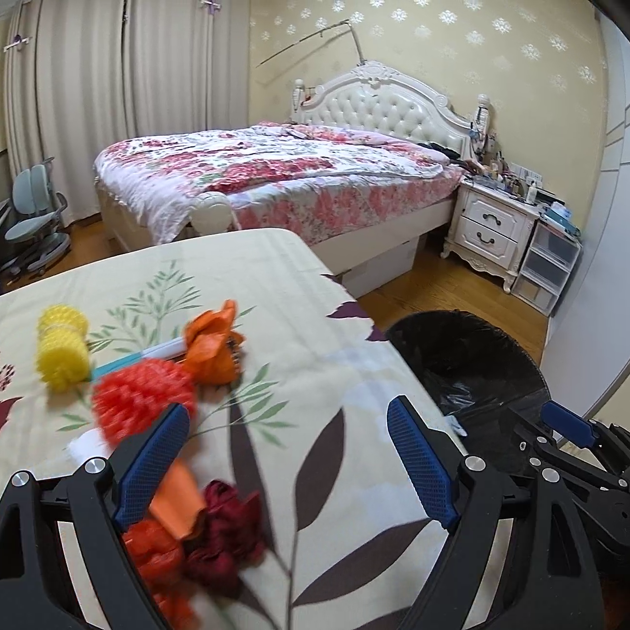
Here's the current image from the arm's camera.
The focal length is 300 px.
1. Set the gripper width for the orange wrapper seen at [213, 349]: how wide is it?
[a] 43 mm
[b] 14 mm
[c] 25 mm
a
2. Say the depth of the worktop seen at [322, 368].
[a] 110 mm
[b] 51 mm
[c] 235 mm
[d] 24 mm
c
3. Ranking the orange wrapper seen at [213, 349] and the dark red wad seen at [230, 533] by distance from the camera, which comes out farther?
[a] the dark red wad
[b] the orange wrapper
b
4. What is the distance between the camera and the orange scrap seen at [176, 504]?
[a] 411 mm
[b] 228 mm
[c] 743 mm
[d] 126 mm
d
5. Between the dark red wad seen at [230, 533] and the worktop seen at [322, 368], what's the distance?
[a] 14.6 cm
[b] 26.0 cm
a
